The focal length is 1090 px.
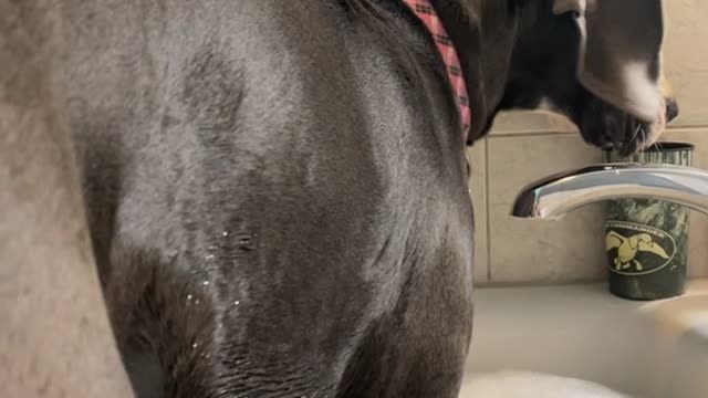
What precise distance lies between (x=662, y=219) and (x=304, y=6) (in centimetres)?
77

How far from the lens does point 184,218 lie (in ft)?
1.81

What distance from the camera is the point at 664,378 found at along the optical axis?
127cm

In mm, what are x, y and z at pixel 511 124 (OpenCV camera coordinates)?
(199, -94, 1370)

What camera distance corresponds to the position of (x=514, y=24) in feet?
3.28

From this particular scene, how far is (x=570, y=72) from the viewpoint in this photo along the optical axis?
1045 mm

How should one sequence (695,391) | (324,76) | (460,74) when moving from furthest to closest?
(695,391)
(460,74)
(324,76)

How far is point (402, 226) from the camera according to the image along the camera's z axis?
26.6 inches

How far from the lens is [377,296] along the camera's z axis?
26.1 inches

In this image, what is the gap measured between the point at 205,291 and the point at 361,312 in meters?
0.13

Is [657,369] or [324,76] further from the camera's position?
[657,369]

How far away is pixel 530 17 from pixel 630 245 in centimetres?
40

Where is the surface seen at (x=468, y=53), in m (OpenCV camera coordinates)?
(0.10, -0.12, 0.92)

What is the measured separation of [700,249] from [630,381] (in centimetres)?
21

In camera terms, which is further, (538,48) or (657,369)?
(657,369)

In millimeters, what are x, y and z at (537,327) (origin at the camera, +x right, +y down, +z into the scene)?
(218, 154, 1295)

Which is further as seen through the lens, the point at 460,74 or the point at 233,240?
the point at 460,74

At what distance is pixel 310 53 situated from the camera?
61 centimetres

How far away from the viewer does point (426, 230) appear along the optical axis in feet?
2.32

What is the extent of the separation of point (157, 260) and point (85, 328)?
100 mm

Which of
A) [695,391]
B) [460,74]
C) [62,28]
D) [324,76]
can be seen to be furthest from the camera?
[695,391]

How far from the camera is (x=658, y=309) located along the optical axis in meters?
1.29

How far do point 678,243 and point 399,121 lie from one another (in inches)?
27.6
